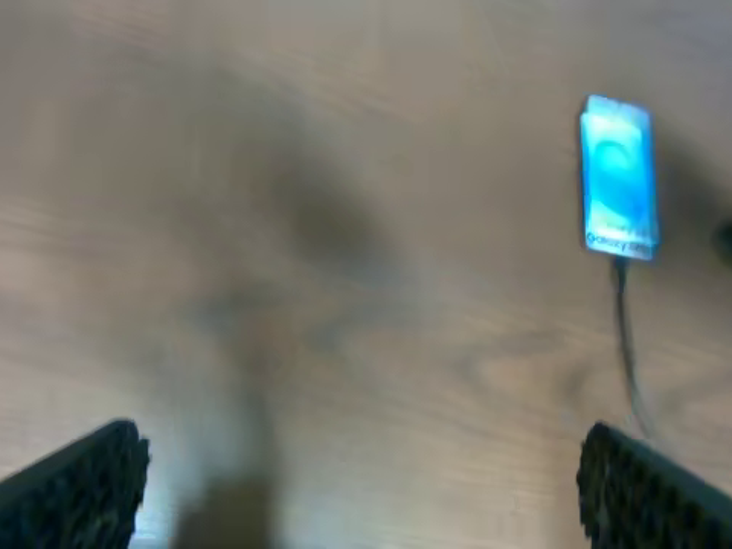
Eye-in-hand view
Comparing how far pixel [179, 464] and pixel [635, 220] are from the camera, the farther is pixel [635, 220].
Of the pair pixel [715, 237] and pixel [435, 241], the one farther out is pixel [715, 237].
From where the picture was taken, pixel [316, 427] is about 355 mm away.
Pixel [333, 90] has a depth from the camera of 450 mm.
